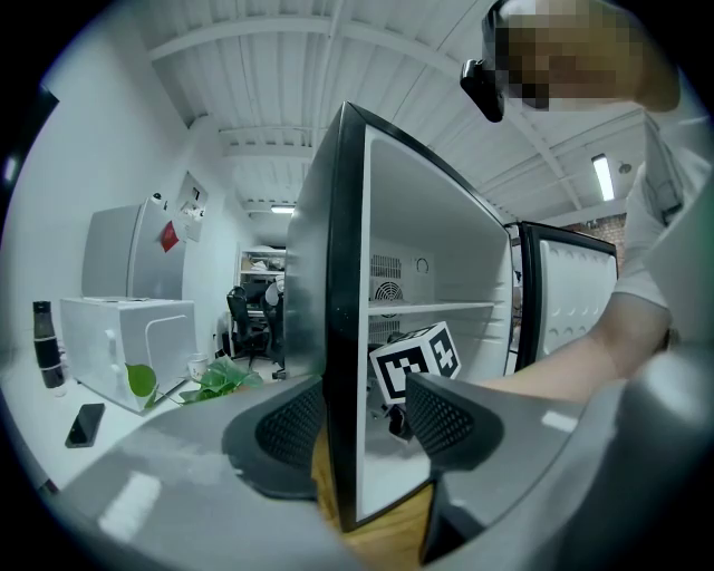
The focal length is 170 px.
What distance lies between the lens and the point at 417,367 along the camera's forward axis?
0.511ft

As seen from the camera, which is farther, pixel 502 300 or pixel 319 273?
pixel 502 300

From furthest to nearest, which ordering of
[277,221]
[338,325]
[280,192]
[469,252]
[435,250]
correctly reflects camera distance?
1. [277,221]
2. [280,192]
3. [435,250]
4. [469,252]
5. [338,325]

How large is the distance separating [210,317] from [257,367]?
1.00 metres

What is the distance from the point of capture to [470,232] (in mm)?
309

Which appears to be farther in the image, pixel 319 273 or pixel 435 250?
pixel 435 250

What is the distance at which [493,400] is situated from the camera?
0.05 m

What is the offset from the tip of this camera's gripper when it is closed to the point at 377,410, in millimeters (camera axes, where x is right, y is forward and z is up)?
(9, 77, -100)

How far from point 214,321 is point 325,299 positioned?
2.96 meters

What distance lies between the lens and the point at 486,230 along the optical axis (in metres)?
0.29

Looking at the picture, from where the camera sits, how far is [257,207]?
3.03 m

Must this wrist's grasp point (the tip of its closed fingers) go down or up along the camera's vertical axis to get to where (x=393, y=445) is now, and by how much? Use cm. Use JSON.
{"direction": "down", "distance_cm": 23.2}

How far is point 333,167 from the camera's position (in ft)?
0.34

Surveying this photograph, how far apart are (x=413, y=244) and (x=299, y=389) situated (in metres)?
0.40

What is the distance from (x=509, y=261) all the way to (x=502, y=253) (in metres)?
0.02

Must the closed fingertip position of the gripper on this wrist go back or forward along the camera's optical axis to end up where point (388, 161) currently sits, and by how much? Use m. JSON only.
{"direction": "forward", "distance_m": 0.032}

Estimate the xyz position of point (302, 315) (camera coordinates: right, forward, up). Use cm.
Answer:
(-4.8, 12.8, -2.0)

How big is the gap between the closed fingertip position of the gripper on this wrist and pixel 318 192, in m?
0.13

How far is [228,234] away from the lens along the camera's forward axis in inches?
90.70

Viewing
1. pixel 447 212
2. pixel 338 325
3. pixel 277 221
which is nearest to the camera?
pixel 338 325

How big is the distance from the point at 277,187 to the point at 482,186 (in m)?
3.63

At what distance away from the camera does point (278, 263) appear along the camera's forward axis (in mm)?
3296

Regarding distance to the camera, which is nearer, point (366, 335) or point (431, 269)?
point (366, 335)

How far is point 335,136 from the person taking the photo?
105mm

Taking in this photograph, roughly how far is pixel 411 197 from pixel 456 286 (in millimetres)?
291

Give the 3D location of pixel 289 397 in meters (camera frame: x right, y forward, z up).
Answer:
(-0.034, 0.065, -0.049)

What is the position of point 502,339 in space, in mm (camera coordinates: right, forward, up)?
(306, 303, -109)
